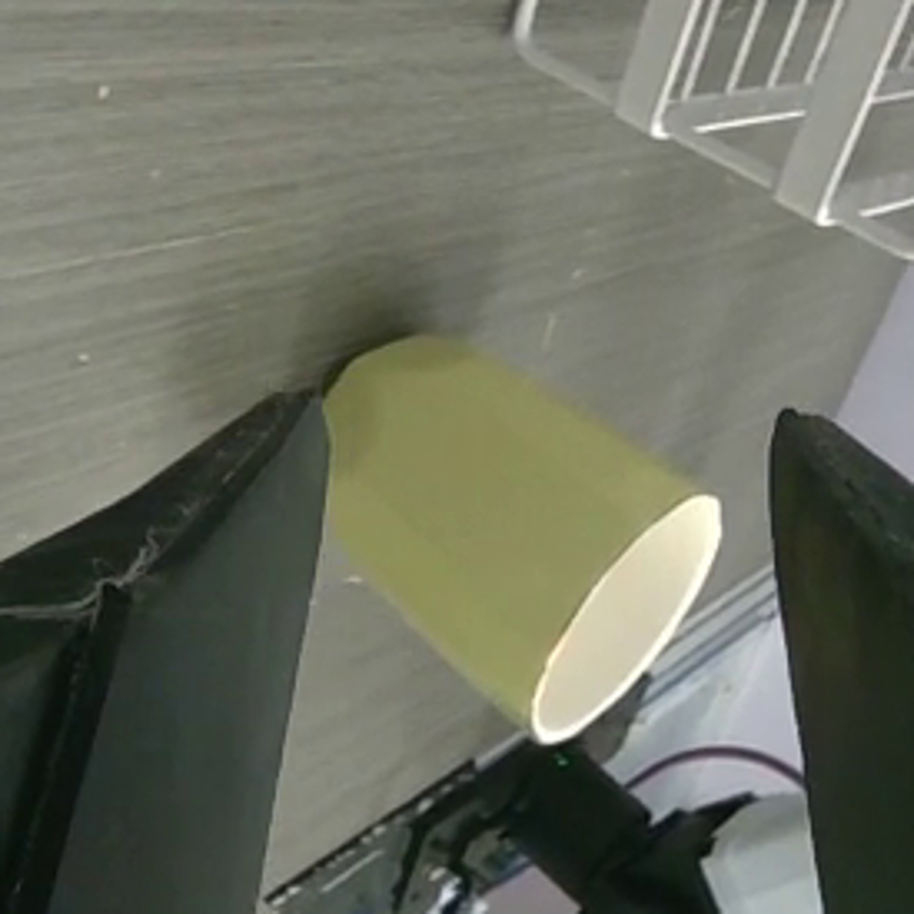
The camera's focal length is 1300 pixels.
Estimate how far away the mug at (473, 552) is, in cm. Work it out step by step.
Physical size: about 7.5 cm
Edges: (419, 633), (570, 410)
Apparent size = sqrt((570 - 419)^2 + (633 - 410)^2) = 269 px
Distance = focal length * physical size / apparent size = 1300 * 7.5 / 269 = 36.2 cm
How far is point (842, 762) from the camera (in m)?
0.109
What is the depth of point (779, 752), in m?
0.996
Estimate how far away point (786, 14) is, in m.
0.505
